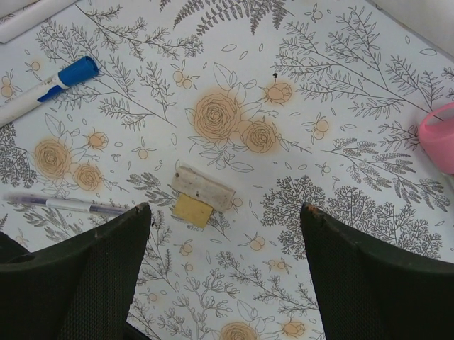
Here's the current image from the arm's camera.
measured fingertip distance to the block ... 4 in
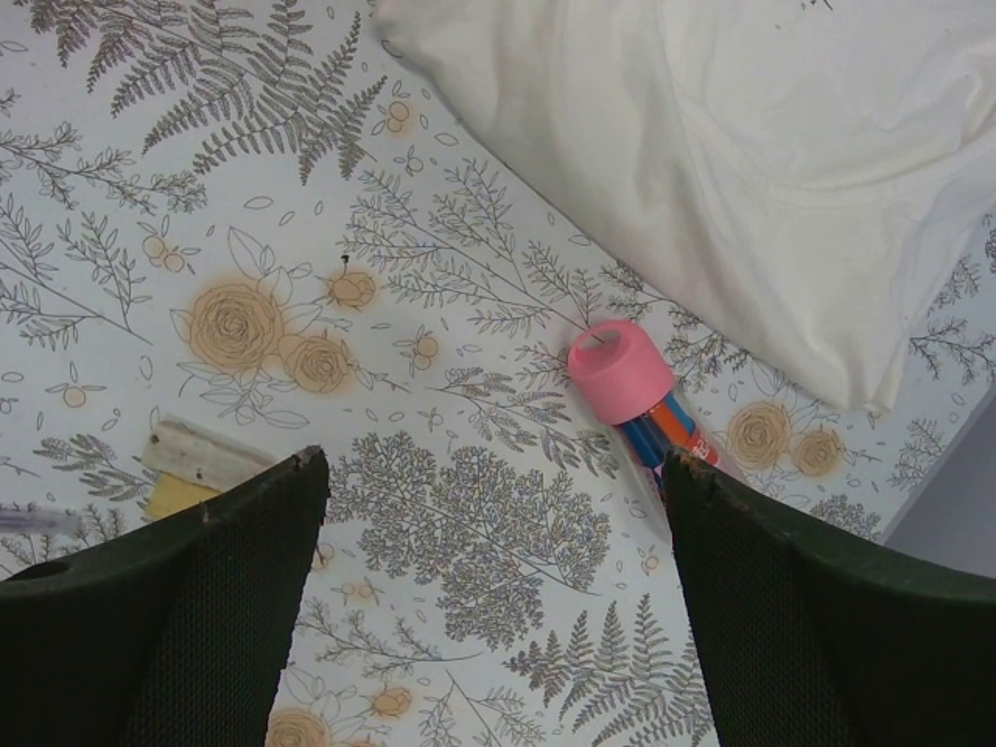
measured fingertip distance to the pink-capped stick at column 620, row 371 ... 6 in
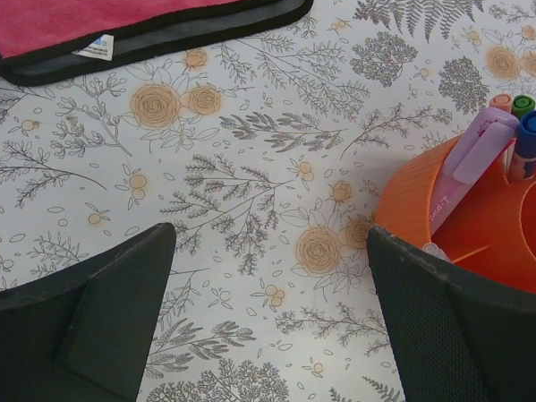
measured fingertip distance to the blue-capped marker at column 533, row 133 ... 6 in
